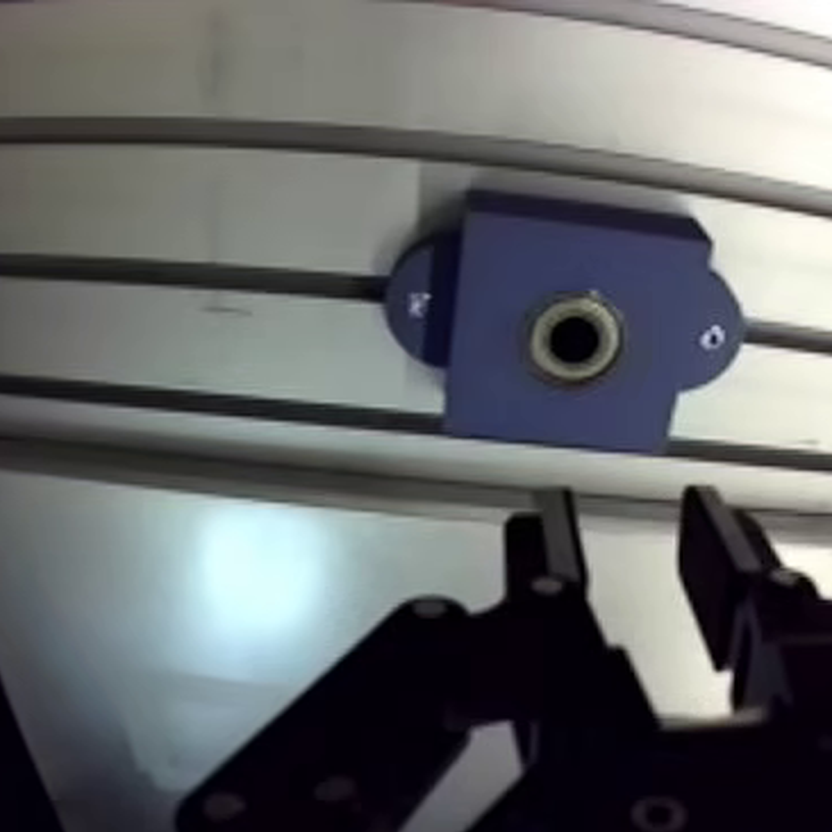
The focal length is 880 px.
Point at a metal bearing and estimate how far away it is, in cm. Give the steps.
Location: (578, 323)
Edges: (528, 338), (621, 338)
Span in pixels = 621 - 528 = 93 px
Real span: about 2.9 cm
Depth = focal length * real span / span in pixels = 880 * 2.9 / 93 = 27.4 cm
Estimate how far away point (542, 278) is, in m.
0.257
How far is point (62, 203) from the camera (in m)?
0.267
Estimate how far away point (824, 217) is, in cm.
27.0
